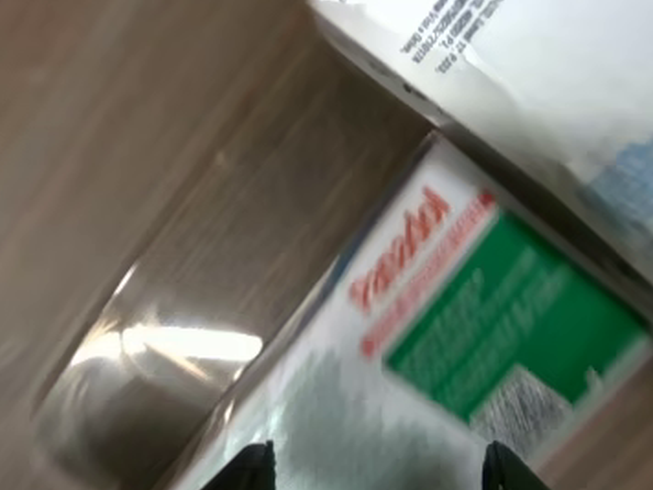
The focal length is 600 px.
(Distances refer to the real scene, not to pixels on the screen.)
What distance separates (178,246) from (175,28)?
45mm

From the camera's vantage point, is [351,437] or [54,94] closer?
[351,437]

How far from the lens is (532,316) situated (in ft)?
0.29

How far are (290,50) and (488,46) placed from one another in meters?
0.06

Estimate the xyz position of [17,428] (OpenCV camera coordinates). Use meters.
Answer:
(-0.074, 0.044, 0.149)

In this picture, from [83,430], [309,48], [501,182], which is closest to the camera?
[501,182]

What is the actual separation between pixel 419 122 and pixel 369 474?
7.1 cm

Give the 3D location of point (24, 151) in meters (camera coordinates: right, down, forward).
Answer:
(-0.064, -0.020, 0.133)

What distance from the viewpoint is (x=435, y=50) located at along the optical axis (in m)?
0.08

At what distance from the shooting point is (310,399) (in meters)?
0.10

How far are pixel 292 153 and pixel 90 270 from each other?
53 millimetres

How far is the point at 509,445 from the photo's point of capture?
0.09 m

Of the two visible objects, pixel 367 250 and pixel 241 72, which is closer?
pixel 367 250

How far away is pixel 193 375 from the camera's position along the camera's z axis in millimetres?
142

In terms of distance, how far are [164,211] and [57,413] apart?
0.06m

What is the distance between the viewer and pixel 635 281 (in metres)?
0.09

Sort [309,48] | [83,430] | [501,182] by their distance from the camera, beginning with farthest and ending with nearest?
[83,430] → [309,48] → [501,182]

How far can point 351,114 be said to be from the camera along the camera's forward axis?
0.414 feet

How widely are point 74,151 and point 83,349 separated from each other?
0.149ft

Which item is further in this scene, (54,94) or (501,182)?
(54,94)

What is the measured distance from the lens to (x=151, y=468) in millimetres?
149

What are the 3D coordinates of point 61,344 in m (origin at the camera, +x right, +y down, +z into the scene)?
(-0.061, 0.023, 0.143)

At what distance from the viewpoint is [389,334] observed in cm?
9.1
